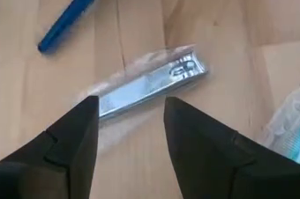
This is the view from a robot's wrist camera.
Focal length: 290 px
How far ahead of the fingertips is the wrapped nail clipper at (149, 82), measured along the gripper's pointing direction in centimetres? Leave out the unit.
5.3
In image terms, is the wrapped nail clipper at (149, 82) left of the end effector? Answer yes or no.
No.
